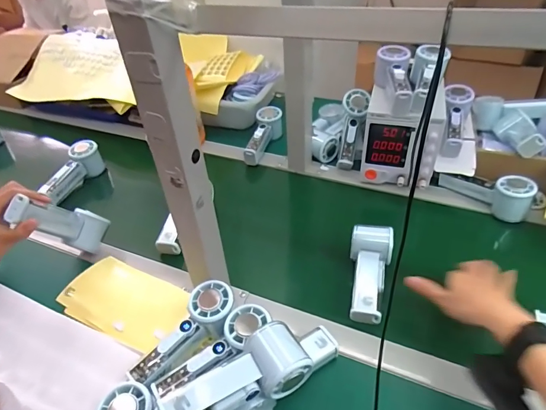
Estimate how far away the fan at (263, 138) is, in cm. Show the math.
Edge pixels: (275, 106), (254, 165)
Real size ≈ 13.7 cm
Apparent size = sqrt((275 - 254)^2 + (165 - 106)^2) = 63 px
Focal length ≈ 390 px
Depth = focal length * real size / apparent size = 390 * 13.7 / 63 = 84.8 cm
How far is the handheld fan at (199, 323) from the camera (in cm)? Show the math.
Edge pixels: (226, 283), (146, 386)
Real size ≈ 15.9 cm
Apparent size = sqrt((226 - 146)^2 + (386 - 283)^2) = 130 px
Depth = focal length * real size / apparent size = 390 * 15.9 / 130 = 47.7 cm
